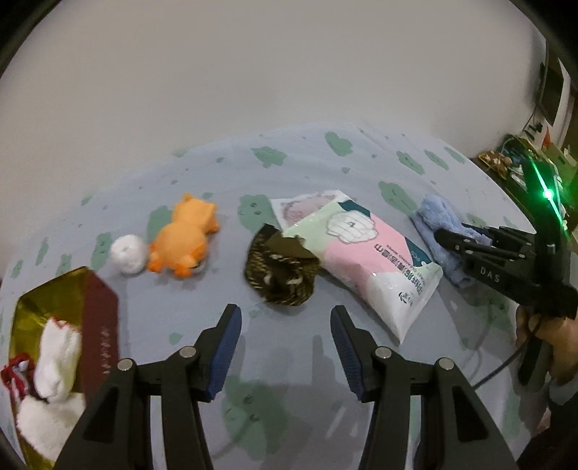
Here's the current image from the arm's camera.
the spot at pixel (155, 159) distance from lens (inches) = 12.4
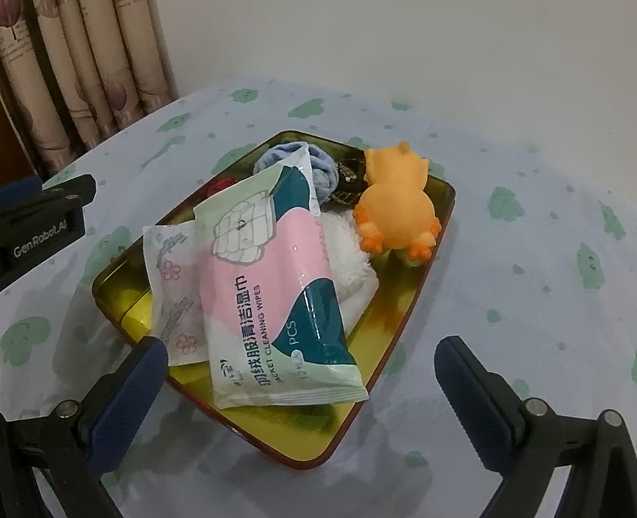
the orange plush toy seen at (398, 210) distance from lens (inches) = 7.7
